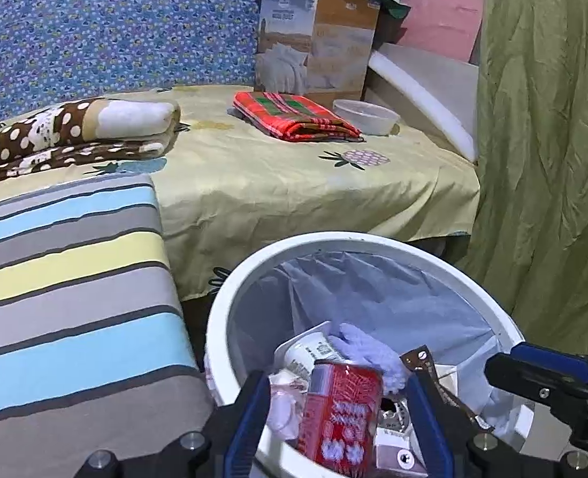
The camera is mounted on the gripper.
sensor-to-point at (304, 461) distance (cm) ... 12.9
true distance the point at (304, 461) to the point at (382, 429) (cm) ... 10.1
deeper of the point at (279, 110) and the point at (382, 429) ... point at (279, 110)
viewer distance to the point at (68, 398) (cm) ... 14.0
3D distance between the point at (68, 398) and the point at (493, 401) (cm) ... 29.9
